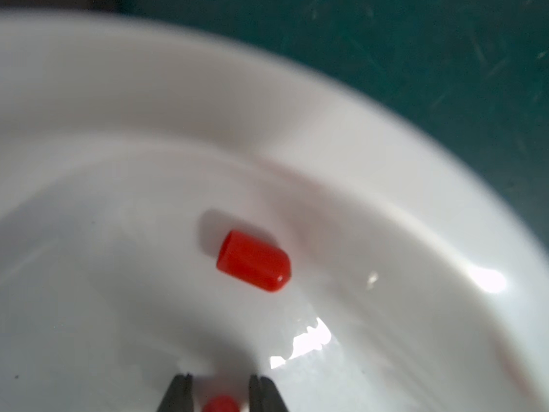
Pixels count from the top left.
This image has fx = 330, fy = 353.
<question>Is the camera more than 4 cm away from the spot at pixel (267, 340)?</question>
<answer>yes</answer>
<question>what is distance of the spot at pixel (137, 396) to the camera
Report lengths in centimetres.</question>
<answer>8.8 cm</answer>
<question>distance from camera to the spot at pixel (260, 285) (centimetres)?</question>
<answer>8.4 cm</answer>
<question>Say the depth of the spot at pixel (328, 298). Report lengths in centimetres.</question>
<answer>9.3 cm</answer>
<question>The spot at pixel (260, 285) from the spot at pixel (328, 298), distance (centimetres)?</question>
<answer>2.0 cm</answer>
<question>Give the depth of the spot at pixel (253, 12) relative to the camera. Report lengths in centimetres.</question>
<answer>7.5 cm</answer>
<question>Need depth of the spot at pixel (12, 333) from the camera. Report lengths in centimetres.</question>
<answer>7.7 cm</answer>
